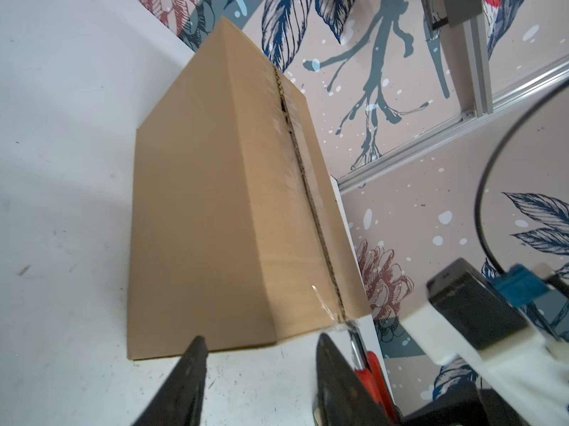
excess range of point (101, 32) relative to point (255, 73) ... 81 mm
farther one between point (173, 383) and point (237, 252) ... Point (237, 252)
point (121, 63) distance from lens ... 290 mm
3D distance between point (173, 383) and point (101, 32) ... 399 mm
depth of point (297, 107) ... 250 mm
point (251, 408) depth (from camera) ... 270 mm
